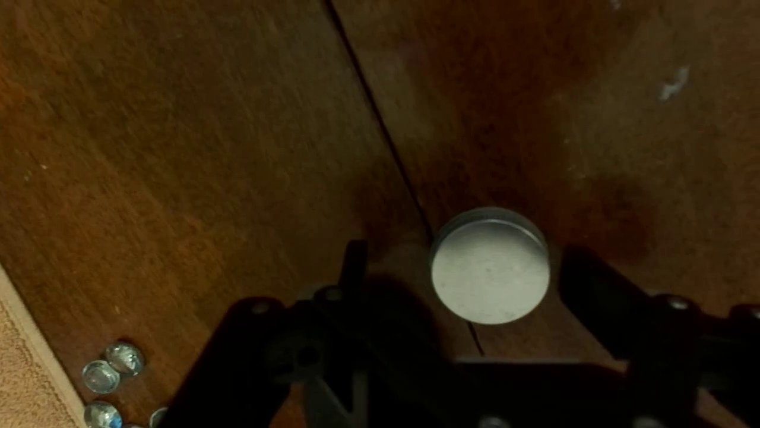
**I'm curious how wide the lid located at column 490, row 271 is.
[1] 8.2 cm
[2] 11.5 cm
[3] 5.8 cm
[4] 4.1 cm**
4

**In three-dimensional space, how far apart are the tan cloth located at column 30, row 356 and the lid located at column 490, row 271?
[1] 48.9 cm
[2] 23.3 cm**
2

